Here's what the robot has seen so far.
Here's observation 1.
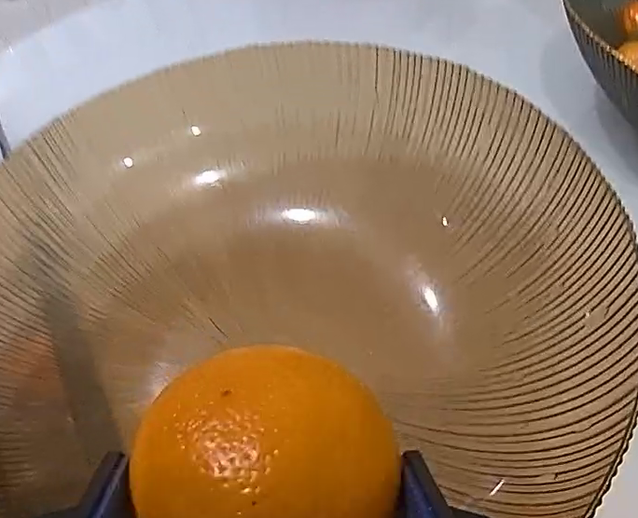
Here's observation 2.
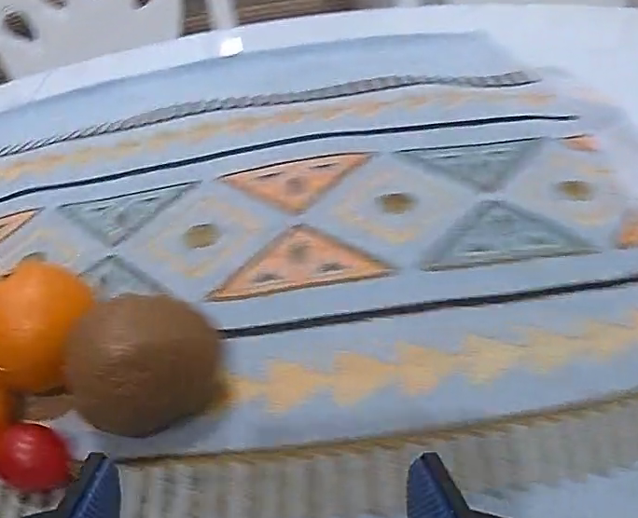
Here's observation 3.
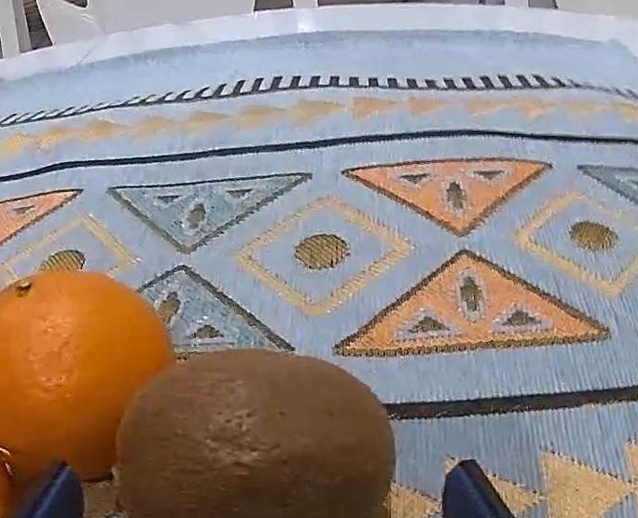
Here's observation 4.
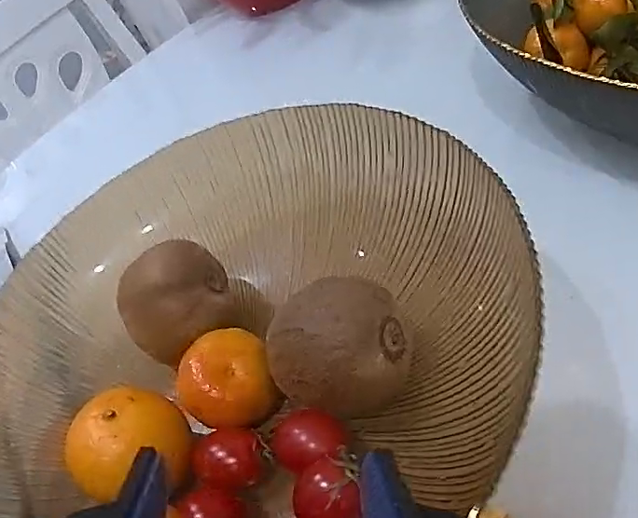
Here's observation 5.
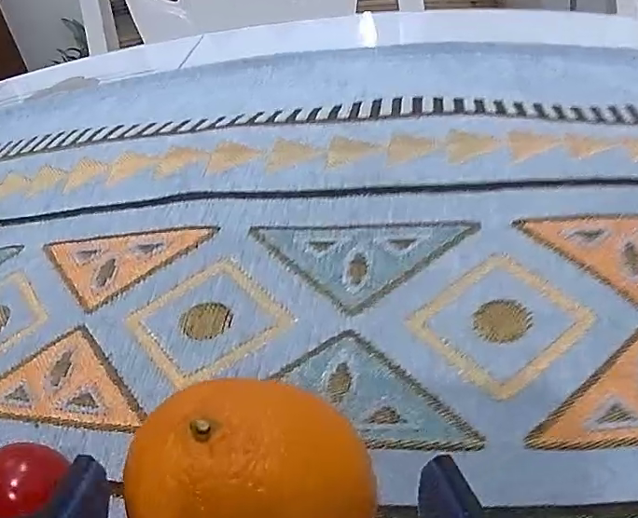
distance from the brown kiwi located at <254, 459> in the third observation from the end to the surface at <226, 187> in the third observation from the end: 15.4 cm
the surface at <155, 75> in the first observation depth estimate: 26.2 cm
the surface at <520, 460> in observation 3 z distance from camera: 14.0 cm
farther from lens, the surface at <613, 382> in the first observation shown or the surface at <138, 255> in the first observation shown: the surface at <138, 255> in the first observation shown
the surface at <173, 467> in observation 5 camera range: 10.5 cm
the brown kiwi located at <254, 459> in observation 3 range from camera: 9.7 cm
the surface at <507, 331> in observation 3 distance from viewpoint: 17.1 cm
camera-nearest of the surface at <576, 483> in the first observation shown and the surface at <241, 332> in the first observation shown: the surface at <576, 483> in the first observation shown
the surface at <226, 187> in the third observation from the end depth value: 23.4 cm
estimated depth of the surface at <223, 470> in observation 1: 9.4 cm
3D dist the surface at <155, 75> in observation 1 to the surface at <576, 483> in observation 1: 24.5 cm
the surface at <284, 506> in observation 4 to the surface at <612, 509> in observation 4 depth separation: 3.8 cm
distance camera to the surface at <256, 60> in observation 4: 53.4 cm
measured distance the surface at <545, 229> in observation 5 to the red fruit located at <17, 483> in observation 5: 19.3 cm
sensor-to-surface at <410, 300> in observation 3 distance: 18.3 cm
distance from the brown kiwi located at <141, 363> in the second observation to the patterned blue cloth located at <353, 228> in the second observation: 13.2 cm
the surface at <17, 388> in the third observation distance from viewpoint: 11.7 cm
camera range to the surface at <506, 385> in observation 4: 17.0 cm
